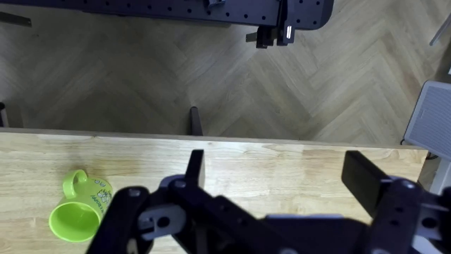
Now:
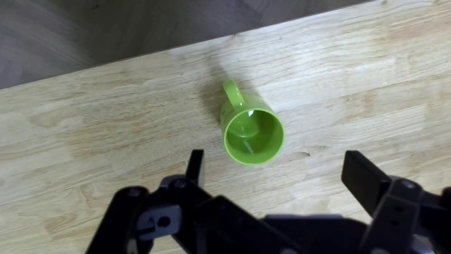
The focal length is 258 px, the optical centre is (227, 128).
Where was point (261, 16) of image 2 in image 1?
[188, 86]
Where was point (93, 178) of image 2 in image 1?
out of view
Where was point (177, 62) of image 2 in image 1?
[42, 144]
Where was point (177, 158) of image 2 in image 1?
[26, 214]
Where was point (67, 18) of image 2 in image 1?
[4, 33]
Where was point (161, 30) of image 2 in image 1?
[95, 71]
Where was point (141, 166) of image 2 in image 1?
out of view
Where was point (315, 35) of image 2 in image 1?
[158, 152]
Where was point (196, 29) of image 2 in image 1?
[128, 80]
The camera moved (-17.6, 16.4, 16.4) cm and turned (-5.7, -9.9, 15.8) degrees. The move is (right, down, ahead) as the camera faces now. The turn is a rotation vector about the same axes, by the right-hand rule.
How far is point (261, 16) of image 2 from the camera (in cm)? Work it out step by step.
In image 1: (188, 86)
Lens distortion: small
With the camera's turn undone = (188, 86) rotated by (5.7, 9.9, -15.8) degrees = (219, 66)
Disparity in y = 66 − 16 = 50 px
Pixels from centre = 66 − 128 = -62 px
Depth = (focal length × move down − pixels from centre × move ahead) ÷ disparity = (258 × 16.4 − (-62) × 16.4) ÷ 50 = (4231.2 − (-1016.8)) ÷ 50 = 5248 ÷ 50 = 105.0 cm
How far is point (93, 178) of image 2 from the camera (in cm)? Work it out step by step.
In image 1: out of view, so can't triangulate
Depth by eye ≈ 45.7 cm
